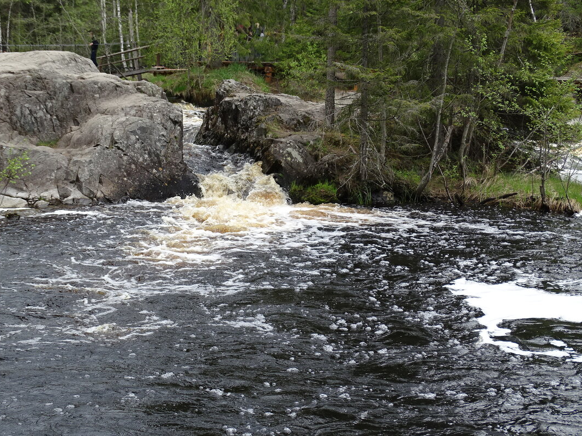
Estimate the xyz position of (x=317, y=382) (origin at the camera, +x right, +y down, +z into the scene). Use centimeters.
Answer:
(29, 181, 574)

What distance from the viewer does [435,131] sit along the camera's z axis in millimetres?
16949

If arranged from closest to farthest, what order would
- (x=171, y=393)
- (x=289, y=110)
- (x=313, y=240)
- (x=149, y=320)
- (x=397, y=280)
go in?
(x=171, y=393)
(x=149, y=320)
(x=397, y=280)
(x=313, y=240)
(x=289, y=110)

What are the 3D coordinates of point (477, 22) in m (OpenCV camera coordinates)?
(5.24, -5.51, 14.74)

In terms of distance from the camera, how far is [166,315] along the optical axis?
7.40 meters

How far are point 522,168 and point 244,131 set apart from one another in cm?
918

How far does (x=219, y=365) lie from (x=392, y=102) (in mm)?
10050

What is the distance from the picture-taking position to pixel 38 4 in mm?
35480

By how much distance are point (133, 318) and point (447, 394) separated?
4.24m

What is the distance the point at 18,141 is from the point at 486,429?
13986mm

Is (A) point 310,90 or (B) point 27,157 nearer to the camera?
(B) point 27,157

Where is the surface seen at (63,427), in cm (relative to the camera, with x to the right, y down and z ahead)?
(-213, 196, 485)

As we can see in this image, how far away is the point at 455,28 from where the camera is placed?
14.5m

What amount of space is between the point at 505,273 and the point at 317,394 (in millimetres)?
5374

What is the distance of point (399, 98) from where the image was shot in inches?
554

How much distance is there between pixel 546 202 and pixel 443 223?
11.4ft

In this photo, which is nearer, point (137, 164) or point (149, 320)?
point (149, 320)

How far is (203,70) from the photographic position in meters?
27.9

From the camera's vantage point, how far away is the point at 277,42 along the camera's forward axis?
3237 centimetres

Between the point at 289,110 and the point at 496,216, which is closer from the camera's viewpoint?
the point at 496,216

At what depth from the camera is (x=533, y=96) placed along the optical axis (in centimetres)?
1584

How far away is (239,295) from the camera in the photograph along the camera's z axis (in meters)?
8.23

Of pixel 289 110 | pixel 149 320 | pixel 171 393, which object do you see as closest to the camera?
pixel 171 393
